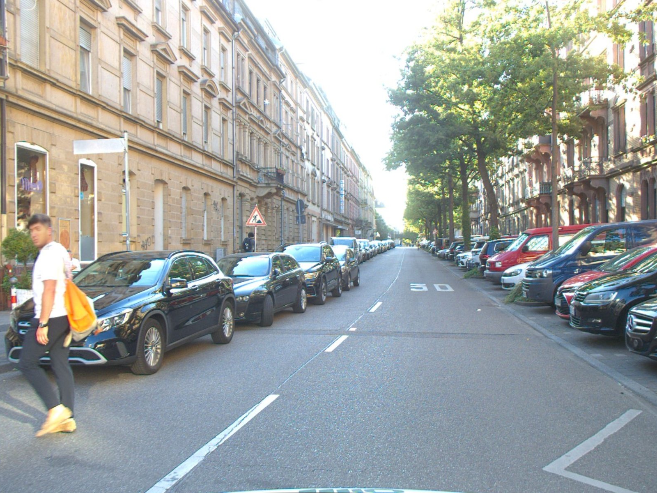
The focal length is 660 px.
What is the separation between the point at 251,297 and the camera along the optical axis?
12912 mm

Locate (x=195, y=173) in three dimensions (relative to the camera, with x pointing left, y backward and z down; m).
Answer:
(5.75, -28.57, -3.01)

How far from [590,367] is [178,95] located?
70.1ft

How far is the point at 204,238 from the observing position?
1166 inches

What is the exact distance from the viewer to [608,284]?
1036 centimetres

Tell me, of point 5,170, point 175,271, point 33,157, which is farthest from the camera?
point 33,157

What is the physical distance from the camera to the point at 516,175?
66.3 m

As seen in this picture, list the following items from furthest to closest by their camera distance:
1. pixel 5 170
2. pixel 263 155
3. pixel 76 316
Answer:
pixel 263 155
pixel 5 170
pixel 76 316

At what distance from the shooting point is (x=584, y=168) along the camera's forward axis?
123 ft

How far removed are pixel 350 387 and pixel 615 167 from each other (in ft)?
104

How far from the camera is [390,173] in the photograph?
44.1 m

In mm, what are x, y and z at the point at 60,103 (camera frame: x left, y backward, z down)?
(7130, -17498, -3621)

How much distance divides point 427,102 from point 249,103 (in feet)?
44.1

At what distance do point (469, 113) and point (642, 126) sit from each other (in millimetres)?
8220

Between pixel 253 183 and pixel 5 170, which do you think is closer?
pixel 5 170

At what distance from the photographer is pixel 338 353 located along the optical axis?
9.75m

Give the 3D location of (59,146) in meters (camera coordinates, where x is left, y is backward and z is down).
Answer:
(7.09, -17.32, -2.50)

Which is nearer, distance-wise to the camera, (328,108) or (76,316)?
(76,316)

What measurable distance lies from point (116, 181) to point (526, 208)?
4783cm

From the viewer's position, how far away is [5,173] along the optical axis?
1482 centimetres

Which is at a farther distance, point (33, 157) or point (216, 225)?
point (216, 225)

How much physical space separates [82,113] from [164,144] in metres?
6.34

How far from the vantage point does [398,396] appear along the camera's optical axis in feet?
23.1
